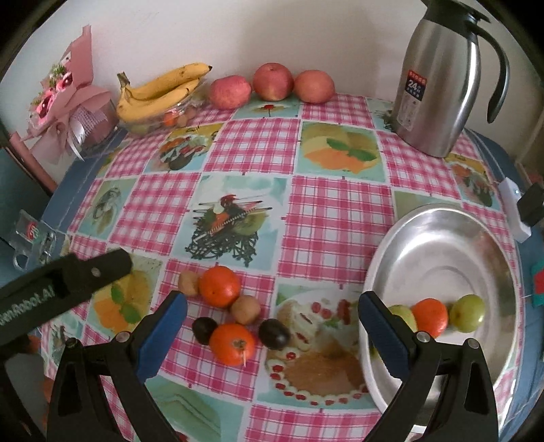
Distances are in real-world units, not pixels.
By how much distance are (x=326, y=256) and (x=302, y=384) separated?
0.405ft

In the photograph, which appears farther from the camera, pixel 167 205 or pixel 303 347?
pixel 167 205

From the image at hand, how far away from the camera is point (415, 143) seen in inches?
9.69

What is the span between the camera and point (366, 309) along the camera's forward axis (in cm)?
10.0

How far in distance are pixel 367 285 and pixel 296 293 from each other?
65mm

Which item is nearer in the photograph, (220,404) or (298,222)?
(220,404)

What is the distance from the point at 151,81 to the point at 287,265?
0.44m

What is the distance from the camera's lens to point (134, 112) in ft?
0.96

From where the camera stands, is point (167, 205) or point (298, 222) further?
point (167, 205)

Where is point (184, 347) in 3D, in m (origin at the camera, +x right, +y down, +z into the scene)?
(-0.085, 0.111, 0.169)

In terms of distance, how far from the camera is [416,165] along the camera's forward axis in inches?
9.13

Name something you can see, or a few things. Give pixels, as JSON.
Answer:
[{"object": "steel jug", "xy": [438, 81]}, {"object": "pink bouquet", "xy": [64, 99]}, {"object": "steel plate", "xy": [452, 238]}]

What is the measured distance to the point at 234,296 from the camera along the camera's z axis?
169 mm

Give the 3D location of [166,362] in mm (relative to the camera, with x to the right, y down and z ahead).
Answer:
(-106, 130, 162)

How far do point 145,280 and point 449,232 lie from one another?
35.8 cm

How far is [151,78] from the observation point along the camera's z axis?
1.080 ft

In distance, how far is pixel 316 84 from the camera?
0.28 metres

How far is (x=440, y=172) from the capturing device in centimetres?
22.5
